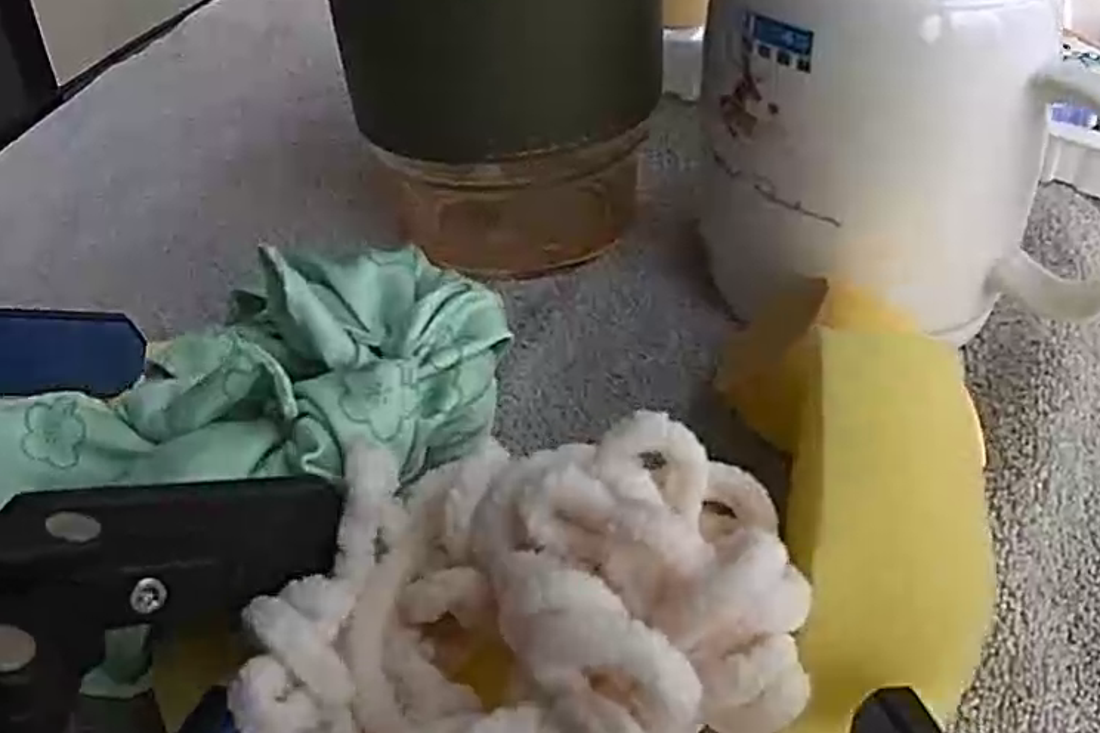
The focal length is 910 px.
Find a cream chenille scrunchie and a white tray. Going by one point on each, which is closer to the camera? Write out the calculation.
Cream chenille scrunchie: pixel (632, 572), depth ≈ 10.7 cm
White tray: pixel (1084, 158), depth ≈ 25.3 cm
Comparison: 10.7 < 25.3
Closer: cream chenille scrunchie
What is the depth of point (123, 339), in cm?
18.4
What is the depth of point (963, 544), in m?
0.11
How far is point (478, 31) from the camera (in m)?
0.19
